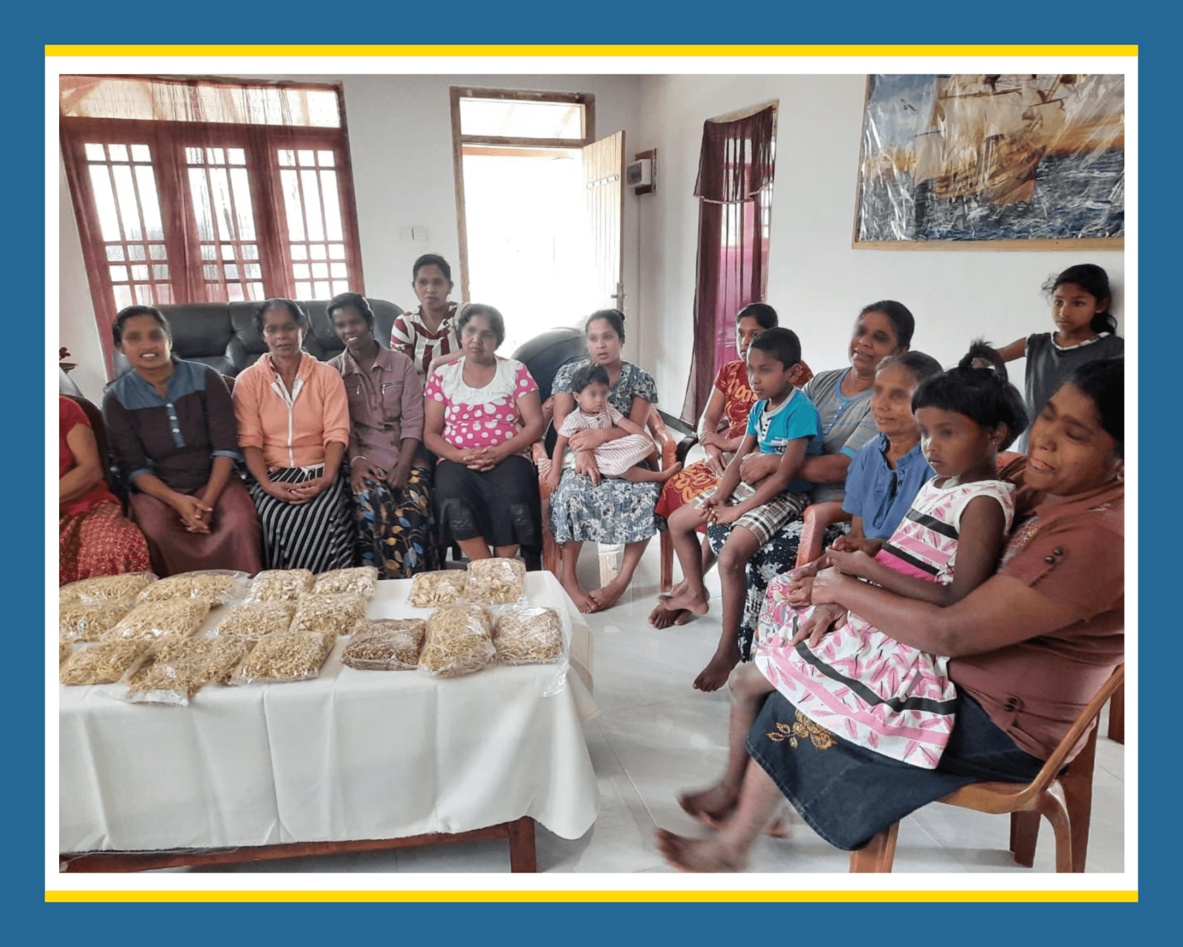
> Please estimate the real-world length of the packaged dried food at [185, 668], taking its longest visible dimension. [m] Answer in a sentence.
The span of the packaged dried food at [185, 668] along its longest direction is 0.3 m.
